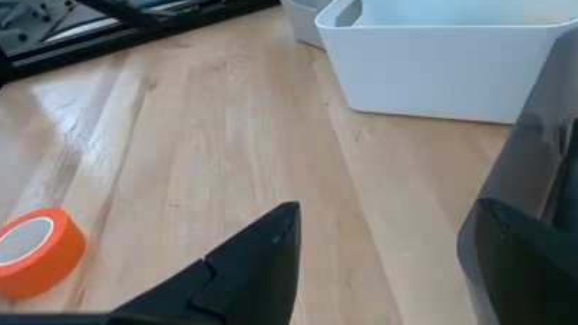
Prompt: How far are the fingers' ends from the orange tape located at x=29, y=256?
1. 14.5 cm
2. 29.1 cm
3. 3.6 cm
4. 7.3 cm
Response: 2

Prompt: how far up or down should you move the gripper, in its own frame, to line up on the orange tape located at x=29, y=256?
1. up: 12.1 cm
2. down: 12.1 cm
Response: 2

